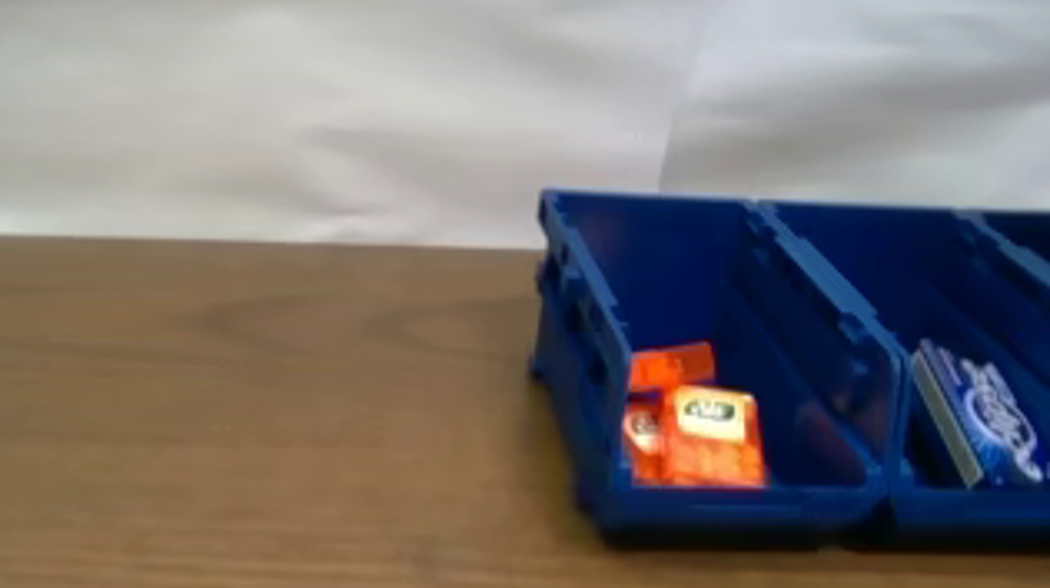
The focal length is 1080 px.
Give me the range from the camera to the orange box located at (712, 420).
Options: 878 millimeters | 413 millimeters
413 millimeters
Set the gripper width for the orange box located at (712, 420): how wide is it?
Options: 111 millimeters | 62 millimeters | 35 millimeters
35 millimeters
